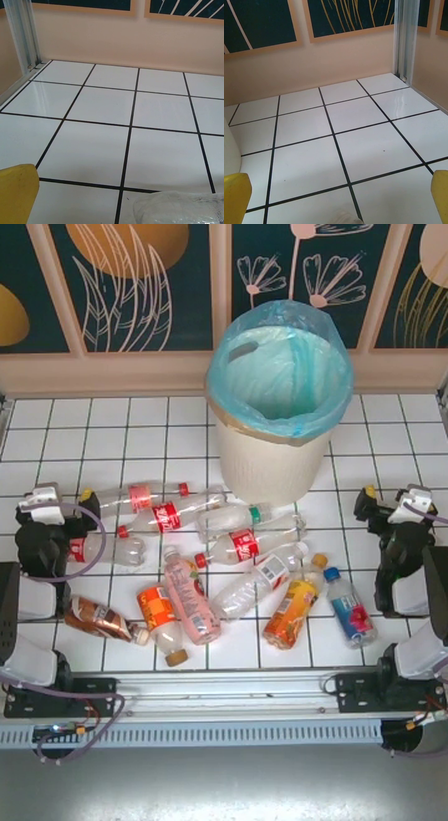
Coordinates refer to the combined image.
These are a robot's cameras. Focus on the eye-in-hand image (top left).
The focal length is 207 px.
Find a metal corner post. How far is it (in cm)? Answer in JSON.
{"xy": [18, 20], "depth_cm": 43.9}
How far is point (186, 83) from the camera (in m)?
0.421
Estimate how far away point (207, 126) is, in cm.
31.3
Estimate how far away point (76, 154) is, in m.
0.252
